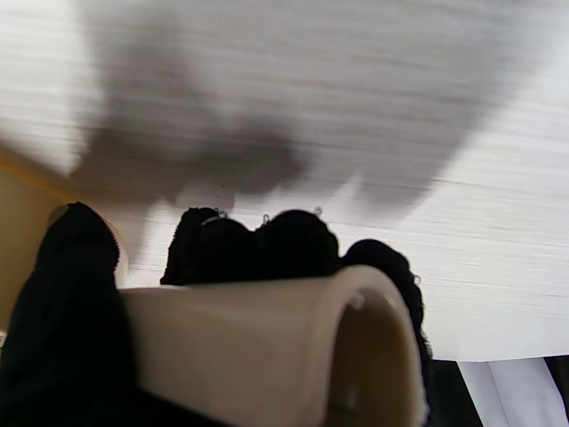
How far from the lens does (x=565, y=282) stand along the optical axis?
0.613 feet

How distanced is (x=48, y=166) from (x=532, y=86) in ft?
0.444

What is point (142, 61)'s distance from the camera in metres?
0.072

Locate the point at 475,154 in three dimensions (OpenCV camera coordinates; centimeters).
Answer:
(5.1, -1.6, 9.7)

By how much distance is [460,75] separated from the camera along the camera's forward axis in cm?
7.4

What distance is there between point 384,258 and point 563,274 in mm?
149

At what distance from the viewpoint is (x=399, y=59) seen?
0.233 ft

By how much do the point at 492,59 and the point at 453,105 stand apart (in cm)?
1.2

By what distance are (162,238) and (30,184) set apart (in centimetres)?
6.7

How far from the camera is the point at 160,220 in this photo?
0.145 metres

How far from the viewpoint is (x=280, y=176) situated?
11.1 cm

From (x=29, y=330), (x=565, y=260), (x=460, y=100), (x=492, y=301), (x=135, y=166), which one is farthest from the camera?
(x=492, y=301)

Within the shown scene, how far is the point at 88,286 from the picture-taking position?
0.208 ft

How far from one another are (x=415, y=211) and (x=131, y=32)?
4.14 inches

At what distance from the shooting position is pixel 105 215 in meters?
0.143

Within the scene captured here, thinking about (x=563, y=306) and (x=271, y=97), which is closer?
(x=271, y=97)

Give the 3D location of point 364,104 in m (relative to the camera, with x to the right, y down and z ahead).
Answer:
(0.018, -0.025, 0.082)

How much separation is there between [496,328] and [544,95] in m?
0.290

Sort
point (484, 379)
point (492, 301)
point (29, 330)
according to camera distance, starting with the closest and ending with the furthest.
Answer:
point (29, 330)
point (492, 301)
point (484, 379)

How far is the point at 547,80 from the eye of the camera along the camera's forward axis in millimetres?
75

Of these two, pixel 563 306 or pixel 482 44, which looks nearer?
pixel 482 44

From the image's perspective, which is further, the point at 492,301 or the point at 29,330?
the point at 492,301

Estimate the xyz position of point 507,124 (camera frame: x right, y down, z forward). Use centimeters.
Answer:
(5.2, -2.1, 8.6)
